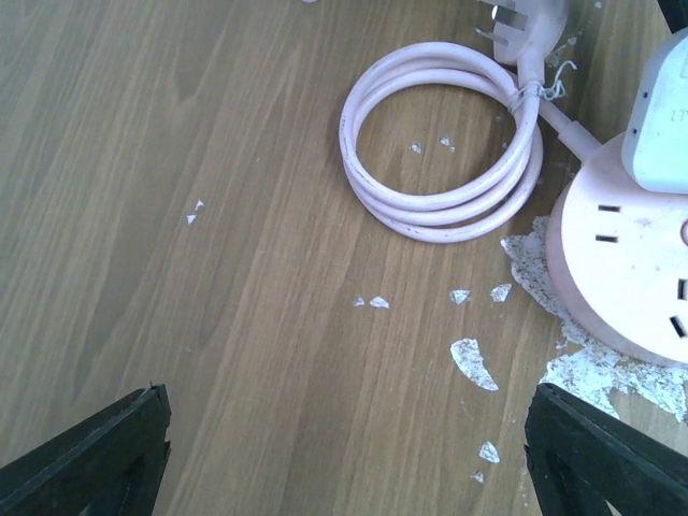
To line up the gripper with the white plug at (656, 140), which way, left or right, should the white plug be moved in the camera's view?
left
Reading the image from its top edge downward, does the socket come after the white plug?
yes
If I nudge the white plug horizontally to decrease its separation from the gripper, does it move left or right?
left
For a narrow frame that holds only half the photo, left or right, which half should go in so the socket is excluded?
left
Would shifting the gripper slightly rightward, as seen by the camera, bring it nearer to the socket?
yes
